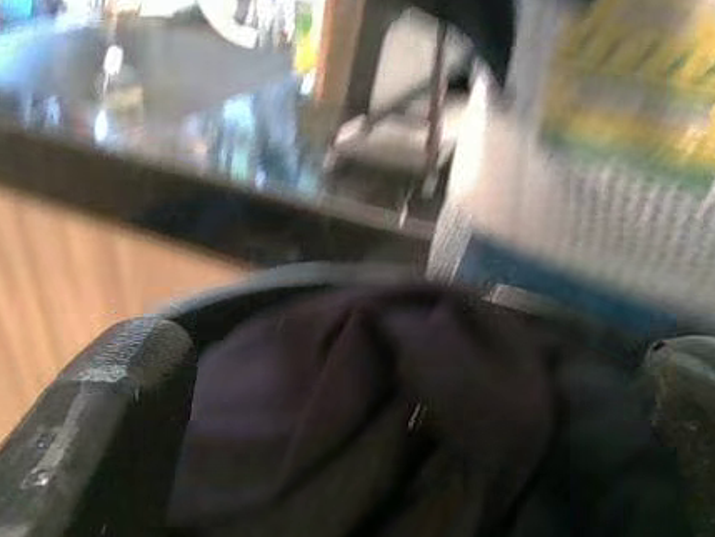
farthest of the point at 174,250 and the point at 235,461 ... point at 174,250
camera depth of the point at 259,504 (cm) ... 23.8
sensor-to-point at 380,529 distance (cm) ... 23.7
distance from camera to the point at 449,257 (cm) ... 47.1
the point at 610,210 distance from lens (cm) ... 32.9
